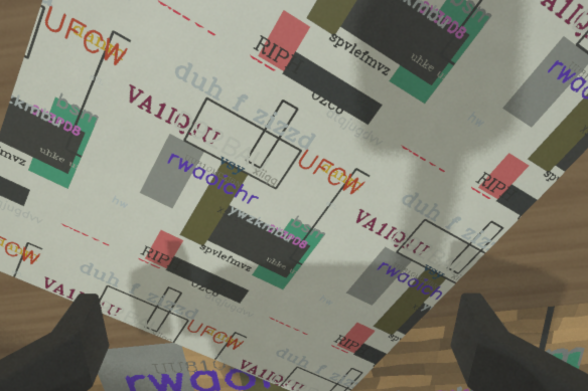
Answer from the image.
* **the sheet of paper located at (296, 140) horizontal offset from tool tip:** 0.7 cm to the right.
* **approach-axis distance from the fingertips to the sheet of paper located at (296, 140):** 7.6 cm.
* **point (29, 317) left-right relation to gripper:** Left.
* **hand-cam up/down offset from the gripper's centerline to the sheet of paper located at (296, 140):** 3.2 cm up.
* **point (29, 317) approach depth from the gripper tips:** 8.0 cm.
* **point (564, 114) side relative to gripper (left/right):** Right.
